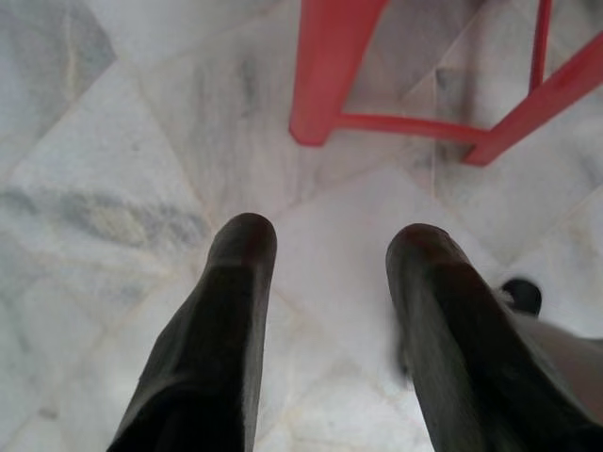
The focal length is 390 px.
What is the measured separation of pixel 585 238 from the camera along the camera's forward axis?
24.29 inches

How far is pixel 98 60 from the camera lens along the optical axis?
66.4cm

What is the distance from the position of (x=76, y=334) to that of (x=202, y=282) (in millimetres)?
718

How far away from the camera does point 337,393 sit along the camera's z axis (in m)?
0.636

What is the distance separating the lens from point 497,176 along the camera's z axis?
0.625 m

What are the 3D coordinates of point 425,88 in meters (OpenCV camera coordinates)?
(0.201, -0.222, 0.629)

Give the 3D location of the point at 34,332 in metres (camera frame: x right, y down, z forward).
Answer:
(-0.469, 0.193, 0.666)

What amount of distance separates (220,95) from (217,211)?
19.6cm

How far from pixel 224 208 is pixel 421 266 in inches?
23.10

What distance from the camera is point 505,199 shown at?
2.046ft

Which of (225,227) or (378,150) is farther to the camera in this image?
(378,150)

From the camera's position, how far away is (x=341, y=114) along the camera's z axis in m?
0.492

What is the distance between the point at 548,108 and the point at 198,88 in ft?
1.691

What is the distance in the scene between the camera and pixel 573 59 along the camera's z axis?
0.339 m

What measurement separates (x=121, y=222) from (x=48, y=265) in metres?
0.151

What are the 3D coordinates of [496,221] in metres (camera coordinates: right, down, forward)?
(0.315, -0.001, 0.624)

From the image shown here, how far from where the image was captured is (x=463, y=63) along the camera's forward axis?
2.055ft

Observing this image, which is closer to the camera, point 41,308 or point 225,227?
point 225,227

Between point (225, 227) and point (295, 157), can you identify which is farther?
point (295, 157)

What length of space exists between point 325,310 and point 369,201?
194mm

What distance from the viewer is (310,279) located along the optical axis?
2.099 ft
